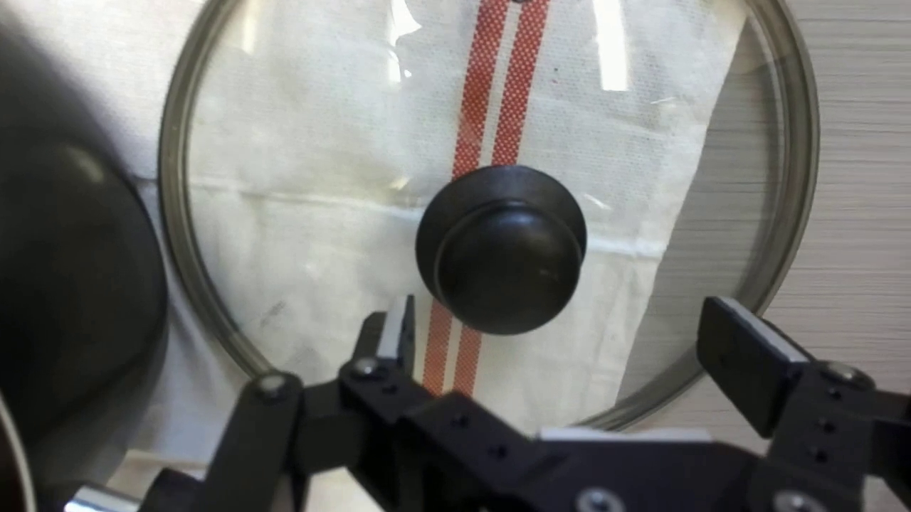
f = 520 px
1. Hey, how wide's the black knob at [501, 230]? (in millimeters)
Close to 55mm.
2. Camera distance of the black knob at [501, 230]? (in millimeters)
I'd say 159mm.
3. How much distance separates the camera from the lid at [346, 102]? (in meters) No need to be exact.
Approximately 0.19m.
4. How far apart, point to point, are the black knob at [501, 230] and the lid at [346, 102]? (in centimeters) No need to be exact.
About 8cm apart.
